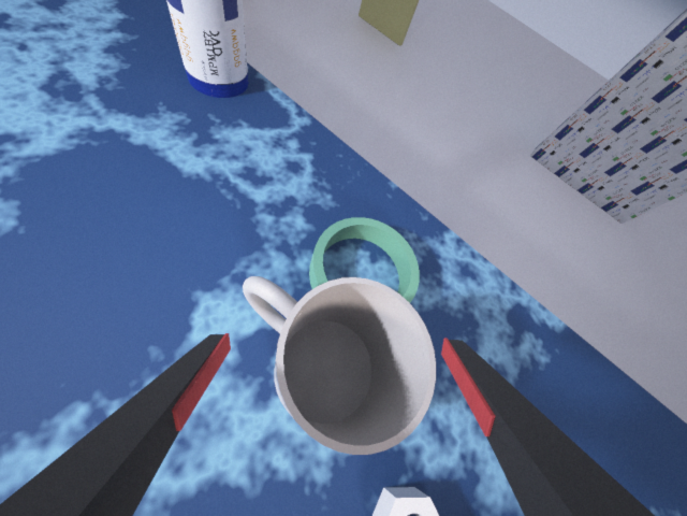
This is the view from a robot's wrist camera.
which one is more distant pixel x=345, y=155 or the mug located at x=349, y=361 pixel x=345, y=155
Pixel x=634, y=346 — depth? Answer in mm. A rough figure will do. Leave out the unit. 1385
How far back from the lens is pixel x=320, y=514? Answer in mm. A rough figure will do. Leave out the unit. 164
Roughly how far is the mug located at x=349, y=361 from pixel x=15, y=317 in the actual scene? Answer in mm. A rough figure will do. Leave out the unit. 219
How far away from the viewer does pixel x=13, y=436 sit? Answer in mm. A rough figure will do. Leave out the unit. 148
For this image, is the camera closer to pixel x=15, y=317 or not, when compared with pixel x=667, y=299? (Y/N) Y
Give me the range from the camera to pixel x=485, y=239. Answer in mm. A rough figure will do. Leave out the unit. 1468
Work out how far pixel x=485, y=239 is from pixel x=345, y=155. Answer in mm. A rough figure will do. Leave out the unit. 1400
